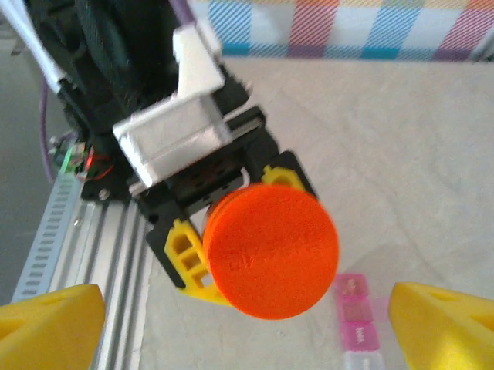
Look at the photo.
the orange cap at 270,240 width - 5 centimetres
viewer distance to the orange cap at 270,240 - 11 centimetres
